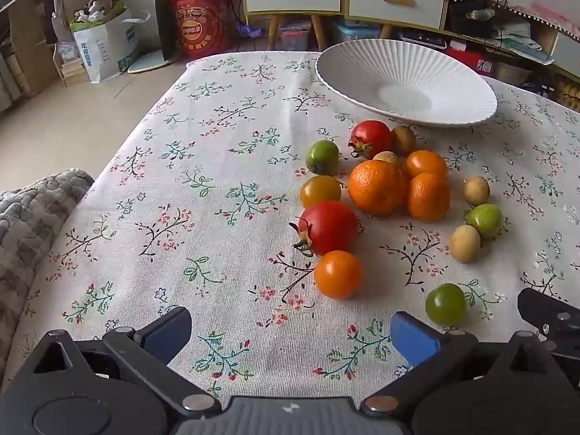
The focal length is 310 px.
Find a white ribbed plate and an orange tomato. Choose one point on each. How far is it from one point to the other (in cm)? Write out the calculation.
White ribbed plate: pixel (401, 80), depth ≈ 34.1 cm
Orange tomato: pixel (338, 272), depth ≈ 18.1 cm
Offset in the image plane ≈ 24.9 cm
Depth offset = 34.1 − 18.1 = 16.0 cm
Total distance = √(offset in the image plane² + depth offset²) = √(24.9² + 16.0²) = 29.6 cm
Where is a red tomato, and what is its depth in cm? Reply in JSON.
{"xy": [371, 138], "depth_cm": 25.5}
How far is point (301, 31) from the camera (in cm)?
106.2
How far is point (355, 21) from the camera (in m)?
1.004
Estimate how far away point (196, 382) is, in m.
0.171
